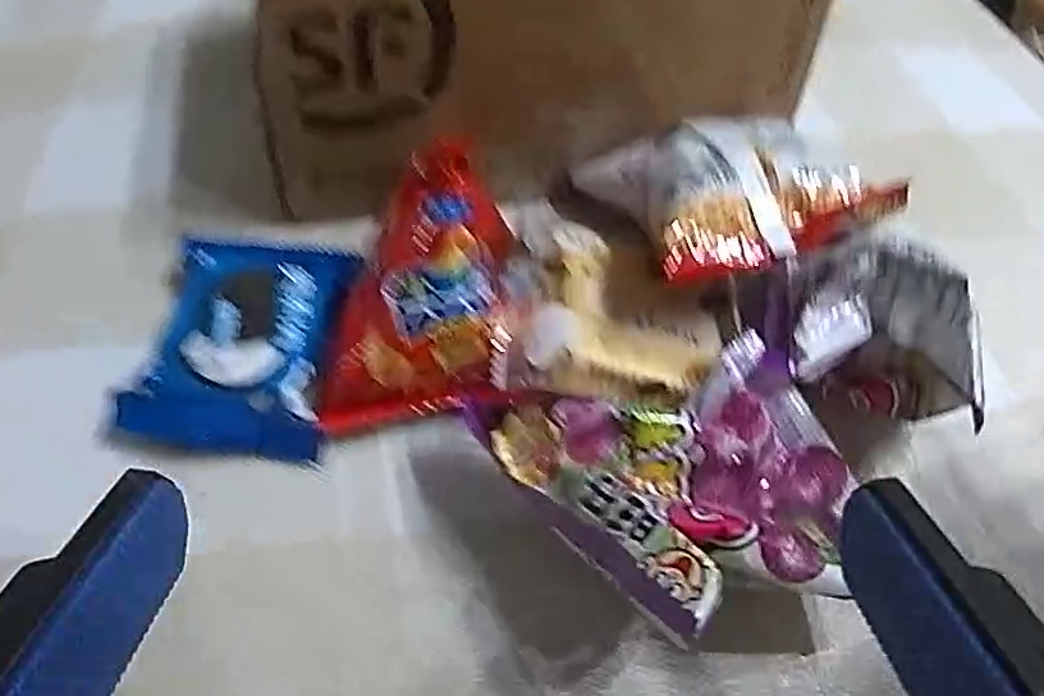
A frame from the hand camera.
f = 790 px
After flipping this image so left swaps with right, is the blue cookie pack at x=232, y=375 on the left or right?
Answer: right
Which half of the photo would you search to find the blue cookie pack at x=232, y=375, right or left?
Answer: left
